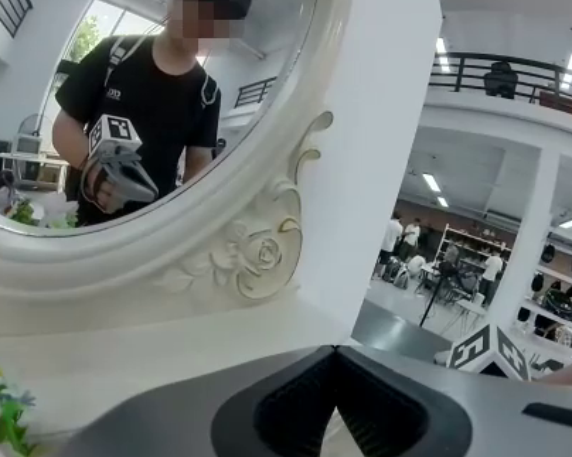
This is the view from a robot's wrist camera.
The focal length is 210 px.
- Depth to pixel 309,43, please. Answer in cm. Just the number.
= 25.1
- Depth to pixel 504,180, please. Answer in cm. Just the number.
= 218.6
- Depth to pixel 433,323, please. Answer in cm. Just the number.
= 216.4
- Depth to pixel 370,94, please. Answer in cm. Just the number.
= 38.2
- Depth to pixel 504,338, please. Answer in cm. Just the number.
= 12.1
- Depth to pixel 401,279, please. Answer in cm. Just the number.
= 376.4
